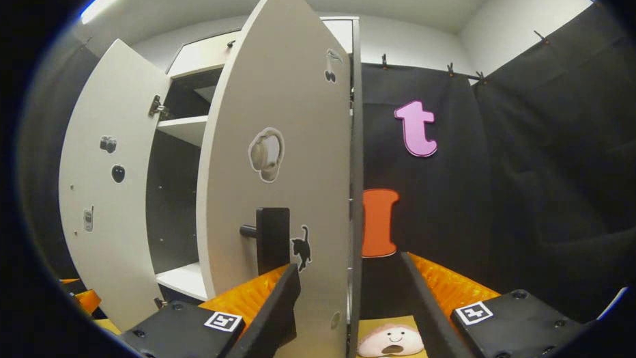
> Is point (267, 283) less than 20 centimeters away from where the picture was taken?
yes
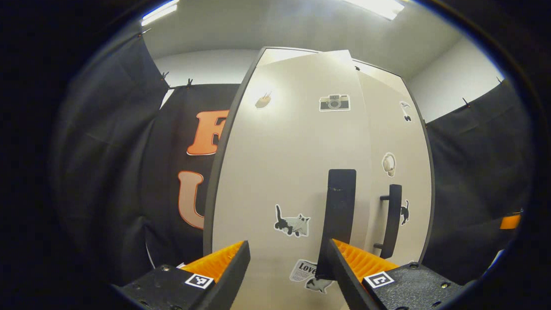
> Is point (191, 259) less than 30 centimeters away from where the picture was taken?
no
